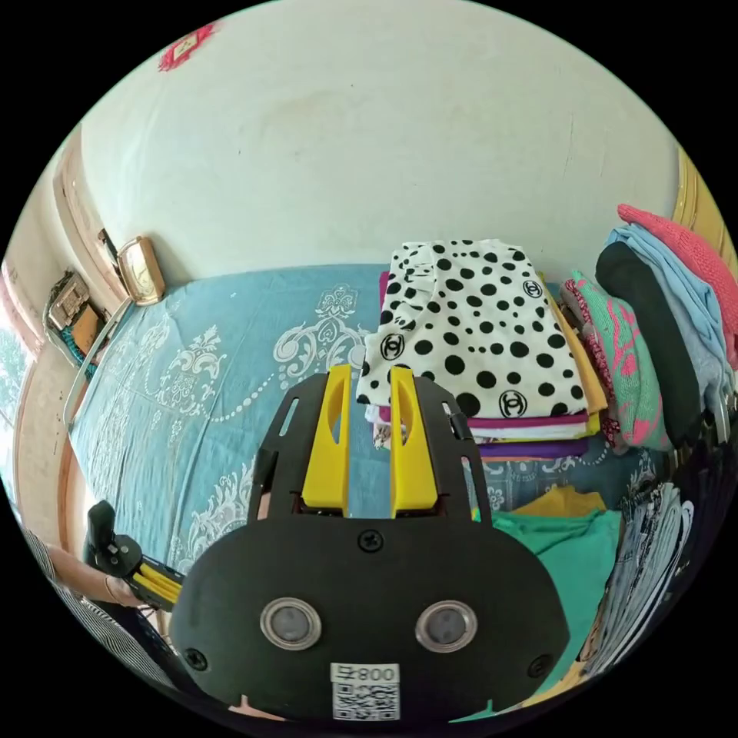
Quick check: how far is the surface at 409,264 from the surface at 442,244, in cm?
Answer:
About 7.6 cm.
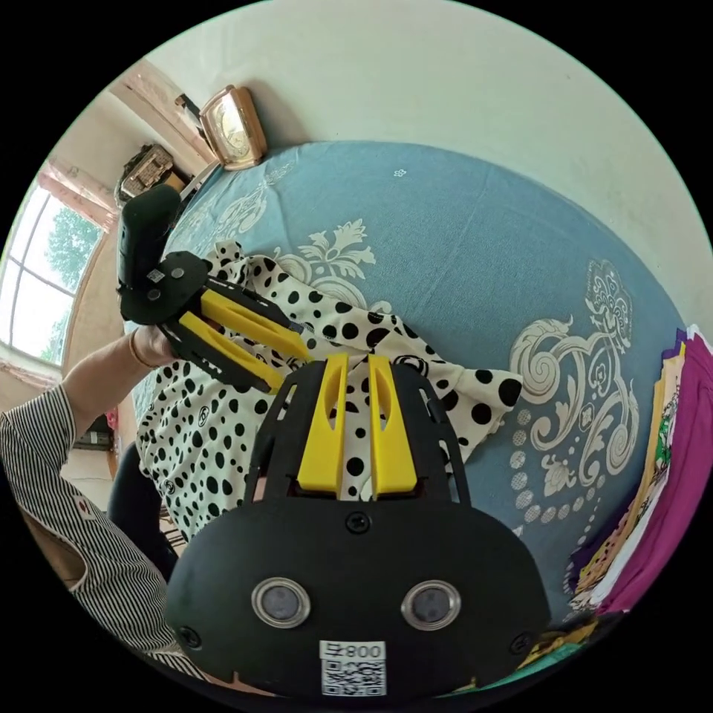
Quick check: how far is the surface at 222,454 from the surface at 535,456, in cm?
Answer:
About 40.3 cm.
